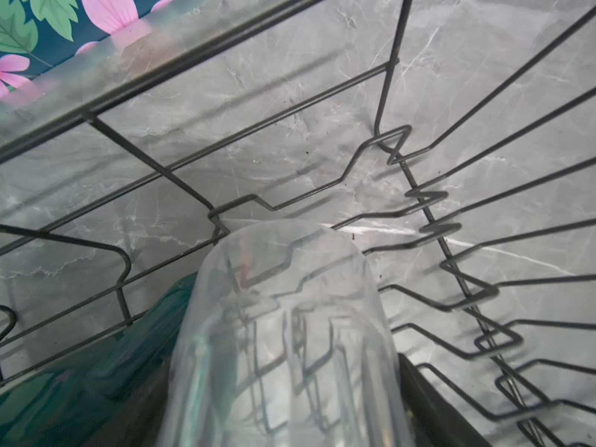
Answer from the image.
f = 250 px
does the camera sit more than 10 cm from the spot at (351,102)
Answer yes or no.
yes
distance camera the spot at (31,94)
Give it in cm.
23.8 cm
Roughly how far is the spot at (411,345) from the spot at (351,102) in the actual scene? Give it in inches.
7.2 in
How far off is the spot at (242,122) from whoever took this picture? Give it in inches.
8.3 in
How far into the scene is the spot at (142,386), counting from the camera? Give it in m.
0.074 m
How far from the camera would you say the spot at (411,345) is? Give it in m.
0.187 m
